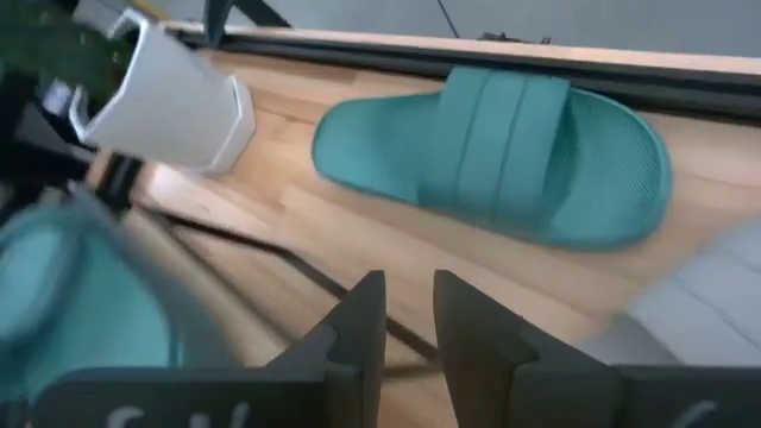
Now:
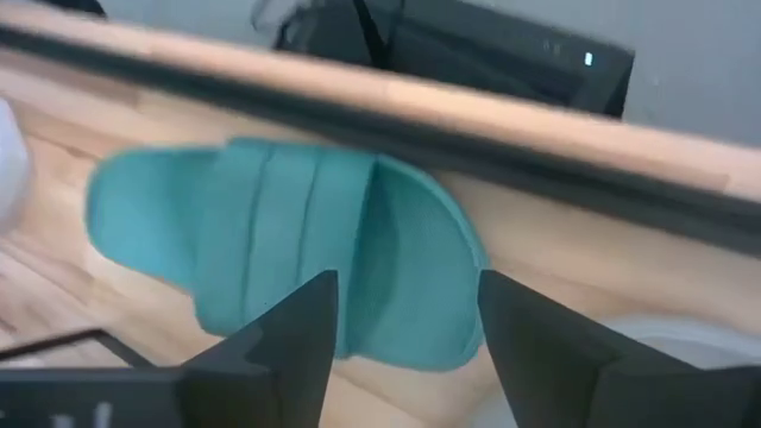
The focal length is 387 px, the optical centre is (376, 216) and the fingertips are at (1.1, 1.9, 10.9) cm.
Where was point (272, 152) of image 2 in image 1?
[489, 79]
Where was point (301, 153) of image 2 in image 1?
[512, 78]
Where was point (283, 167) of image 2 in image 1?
[499, 85]
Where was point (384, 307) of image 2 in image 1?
[564, 200]
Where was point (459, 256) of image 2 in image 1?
[640, 154]
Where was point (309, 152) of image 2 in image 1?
[519, 77]
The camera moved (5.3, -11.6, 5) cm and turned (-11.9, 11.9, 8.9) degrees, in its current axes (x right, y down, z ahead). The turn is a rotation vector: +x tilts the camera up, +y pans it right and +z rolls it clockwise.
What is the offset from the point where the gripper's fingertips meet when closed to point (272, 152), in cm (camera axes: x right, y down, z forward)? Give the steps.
Same point in image 1: (489, 79)
Lens distortion: small
With the camera's turn undone = (489, 79) rotated by (11.9, -11.9, -8.9) degrees = (383, -25)
Disparity in y = -25 - 152 = -177 px
Pixels from centre = -25 - 216 = -241 px
Depth = (focal length * move down - pixels from centre * move ahead) / disparity = (387 * (-11.6) - (-241) * 5) / (-177) = (-4489.2 - (-1205)) / (-177) = -3284.2 / (-177) = 18.6 cm
Right of the camera = (x - centre x) * depth / focal length = (272 - 376) * 18.6 / 387 = -5.0 cm
Down from the camera = (y - centre y) * depth / focal length = (152 - 216) * 18.6 / 387 = -3.1 cm
From the fingertips = (right, down, depth) - fingertips = (-5.0, -3.1, 18.6) - (1.1, 1.9, 10.9) = (-6.1, -5.0, 7.7) cm
Would the fingertips close on that exact spot? no
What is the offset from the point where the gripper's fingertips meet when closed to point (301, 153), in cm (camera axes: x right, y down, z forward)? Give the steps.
Same point in image 1: (512, 78)
Lens distortion: small
With the camera's turn undone = (512, 78) rotated by (11.9, -11.9, -8.9) degrees = (406, -27)
Disparity in y = -27 - 153 = -180 px
Pixels from centre = -27 - 216 = -243 px
Depth = (focal length * move down - pixels from centre * move ahead) / disparity = (387 * (-11.6) - (-243) * 5) / (-180) = (-4489.2 - (-1215)) / (-180) = -3274.2 / (-180) = 18.2 cm
Right of the camera = (x - centre x) * depth / focal length = (301 - 376) * 18.2 / 387 = -3.5 cm
Down from the camera = (y - centre y) * depth / focal length = (153 - 216) * 18.2 / 387 = -3.0 cm
From the fingertips = (right, down, depth) - fingertips = (-3.5, -3.0, 18.2) - (1.1, 1.9, 10.9) = (-4.6, -4.9, 7.3) cm
Would the fingertips close on that exact spot? no
